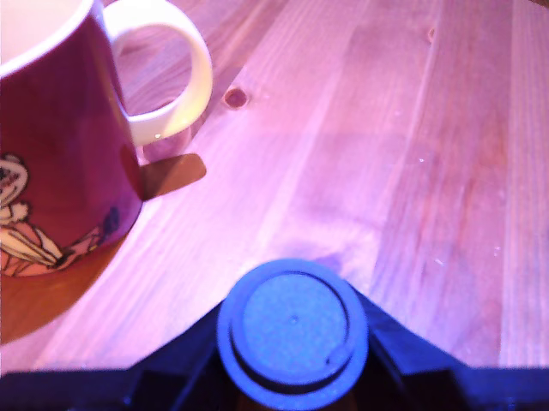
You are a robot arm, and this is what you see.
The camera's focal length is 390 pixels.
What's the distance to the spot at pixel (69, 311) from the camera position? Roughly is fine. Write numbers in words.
One hundred thirty-one millimetres

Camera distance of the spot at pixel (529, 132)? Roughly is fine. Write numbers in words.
One hundred ninety-two millimetres

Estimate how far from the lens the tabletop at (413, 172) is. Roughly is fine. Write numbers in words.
One hundred seventy-three millimetres

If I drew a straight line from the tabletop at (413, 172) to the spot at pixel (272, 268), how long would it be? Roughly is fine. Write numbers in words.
One hundred millimetres

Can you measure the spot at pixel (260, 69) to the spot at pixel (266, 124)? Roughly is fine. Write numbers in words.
Forty-two millimetres

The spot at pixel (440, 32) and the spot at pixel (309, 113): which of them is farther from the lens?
The spot at pixel (440, 32)

